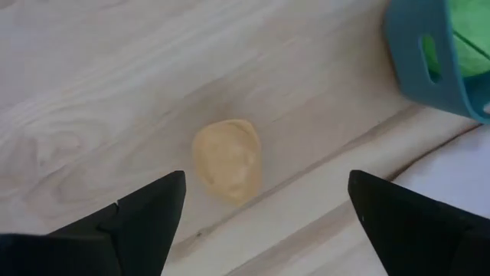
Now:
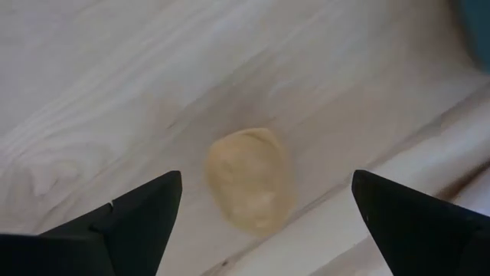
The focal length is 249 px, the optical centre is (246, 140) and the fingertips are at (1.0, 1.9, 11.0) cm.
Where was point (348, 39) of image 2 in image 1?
[310, 62]
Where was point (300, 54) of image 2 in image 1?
[274, 68]
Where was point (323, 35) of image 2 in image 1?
[292, 56]
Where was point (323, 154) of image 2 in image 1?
[289, 146]
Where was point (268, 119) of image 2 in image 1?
[246, 115]
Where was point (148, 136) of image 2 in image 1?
[146, 119]
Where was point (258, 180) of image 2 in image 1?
[238, 160]
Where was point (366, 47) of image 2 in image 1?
[322, 70]
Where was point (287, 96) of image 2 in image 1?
[262, 98]
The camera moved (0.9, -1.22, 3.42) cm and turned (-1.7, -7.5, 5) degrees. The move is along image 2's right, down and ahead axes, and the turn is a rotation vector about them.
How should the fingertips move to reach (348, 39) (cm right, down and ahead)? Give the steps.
Match in image 1: (310, 62)
Lens distortion: small
Without the rotation = (310, 62) rotated by (1.7, 7.5, -5) degrees = (339, 43)
Shift in x = 339 - 348 = -9 px, too small to triangulate
Depth by eye ≈ 13.7 cm
Right of the camera = (x - centre x) * depth / focal length = (348 - 246) * 13.7 / 249 = 5.6 cm
Down from the camera = (y - centre y) * depth / focal length = (39 - 140) * 13.7 / 249 = -5.6 cm
From the fingertips = (right, down, depth) - fingertips = (5.6, -5.6, 13.7) - (1.0, 1.9, 11.0) = (4.6, -7.5, 2.7) cm
Between the fingers? no
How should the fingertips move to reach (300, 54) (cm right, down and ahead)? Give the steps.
Match in image 1: (274, 68)
Lens distortion: small
Without the rotation = (274, 68) rotated by (1.7, 7.5, -5) degrees = (301, 55)
Shift in x = 301 - 300 = 1 px, too small to triangulate
Depth by eye ≈ 13.6 cm
Right of the camera = (x - centre x) * depth / focal length = (300 - 246) * 13.6 / 249 = 2.9 cm
Down from the camera = (y - centre y) * depth / focal length = (54 - 140) * 13.6 / 249 = -4.7 cm
From the fingertips = (right, down, depth) - fingertips = (2.9, -4.7, 13.6) - (1.0, 1.9, 11.0) = (1.9, -6.6, 2.6) cm
Between the fingers? no
